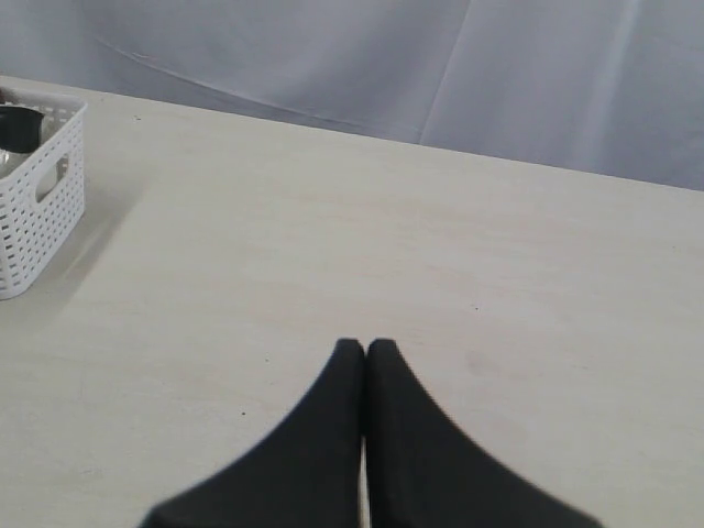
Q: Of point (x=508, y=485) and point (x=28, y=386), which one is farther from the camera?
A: Looks like point (x=28, y=386).
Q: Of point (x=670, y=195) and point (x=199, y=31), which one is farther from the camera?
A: Looks like point (x=199, y=31).
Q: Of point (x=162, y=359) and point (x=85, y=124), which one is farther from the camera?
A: Looks like point (x=85, y=124).
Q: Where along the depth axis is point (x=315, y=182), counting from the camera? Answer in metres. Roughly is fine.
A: It's 0.56 m away.
